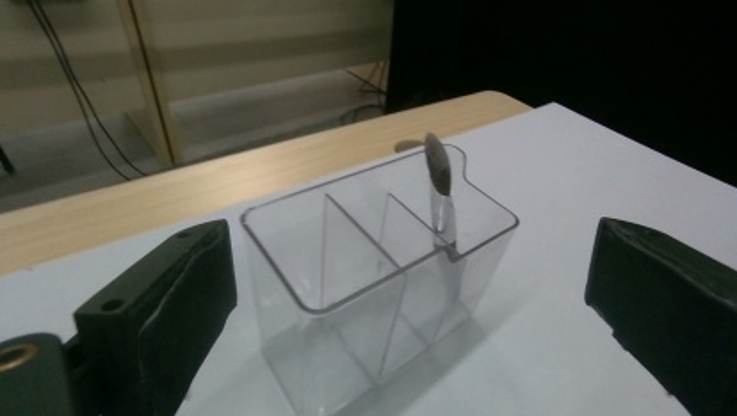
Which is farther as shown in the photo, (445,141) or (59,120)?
(59,120)

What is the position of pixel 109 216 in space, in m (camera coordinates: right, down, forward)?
(-0.213, 0.007, 0.316)

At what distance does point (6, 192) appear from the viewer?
1.216 m

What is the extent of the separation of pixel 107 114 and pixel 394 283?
1332 millimetres

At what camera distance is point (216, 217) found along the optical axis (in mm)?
298

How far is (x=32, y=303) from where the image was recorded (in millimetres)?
226

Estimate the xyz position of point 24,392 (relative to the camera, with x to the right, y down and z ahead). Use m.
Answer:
(-0.043, 0.023, 0.048)

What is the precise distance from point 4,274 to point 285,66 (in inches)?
52.71

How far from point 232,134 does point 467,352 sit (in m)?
1.555

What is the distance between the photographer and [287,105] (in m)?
1.841

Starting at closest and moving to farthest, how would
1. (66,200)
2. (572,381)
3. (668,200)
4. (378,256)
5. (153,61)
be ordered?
(378,256)
(572,381)
(66,200)
(668,200)
(153,61)

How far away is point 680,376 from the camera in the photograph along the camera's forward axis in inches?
2.71

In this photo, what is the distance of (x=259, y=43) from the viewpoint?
4.431 feet

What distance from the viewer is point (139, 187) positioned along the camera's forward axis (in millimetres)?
347

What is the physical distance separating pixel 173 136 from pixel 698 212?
142.6 centimetres

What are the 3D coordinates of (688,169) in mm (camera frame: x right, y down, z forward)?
(368, -44, 440)

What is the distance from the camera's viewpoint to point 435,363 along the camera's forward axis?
0.226 m

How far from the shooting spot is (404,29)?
1255mm

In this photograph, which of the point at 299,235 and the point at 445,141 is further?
the point at 445,141

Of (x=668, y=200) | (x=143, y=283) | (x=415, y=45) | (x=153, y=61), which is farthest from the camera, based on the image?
(x=415, y=45)

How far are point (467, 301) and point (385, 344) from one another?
2.59 inches

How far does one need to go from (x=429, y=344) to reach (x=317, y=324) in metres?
0.114

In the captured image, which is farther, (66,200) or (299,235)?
(66,200)
